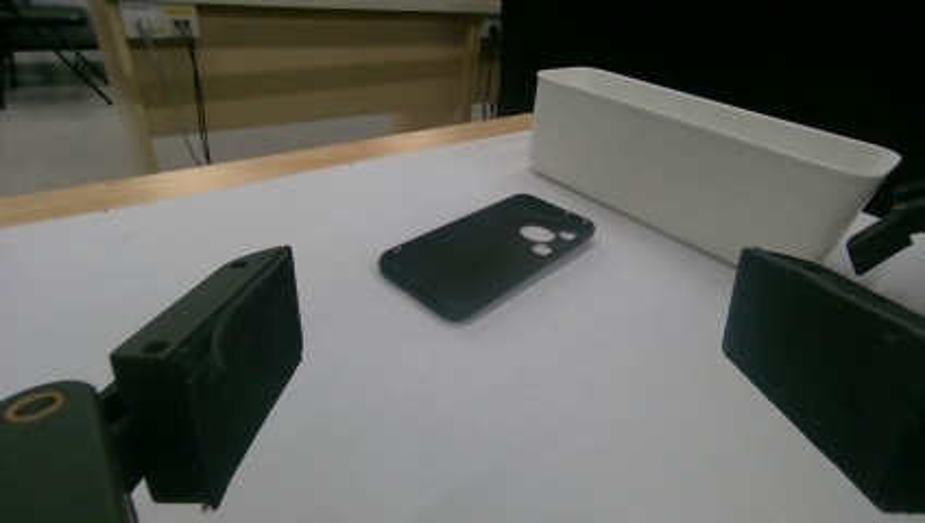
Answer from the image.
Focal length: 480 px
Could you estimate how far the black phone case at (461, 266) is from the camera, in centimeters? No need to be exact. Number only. 32
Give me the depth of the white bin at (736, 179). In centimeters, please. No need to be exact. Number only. 34
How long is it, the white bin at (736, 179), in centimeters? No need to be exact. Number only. 26
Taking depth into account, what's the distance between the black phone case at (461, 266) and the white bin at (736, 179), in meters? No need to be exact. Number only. 0.21
